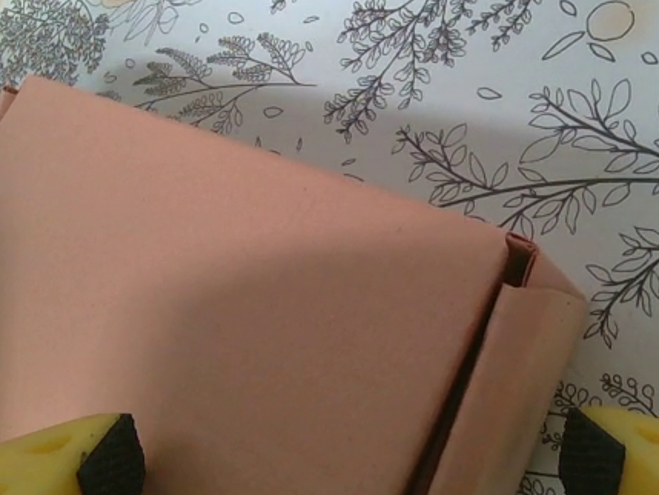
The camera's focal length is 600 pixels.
(1) Please report the distance between the lens and the box located at (x=218, y=288). Answer in cm. Return JSON.
Solution: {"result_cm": 11}
(2) What's the range from the camera to the surface at (x=275, y=314) (cm)? Return JSON.
Solution: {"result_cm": 10}
(3) How far back from the lens is the surface at (x=644, y=298) (cm)? Return JSON.
Solution: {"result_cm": 11}
(4) More than 6 cm between the camera and the surface at (x=271, y=386)? Return JSON.
Solution: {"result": true}
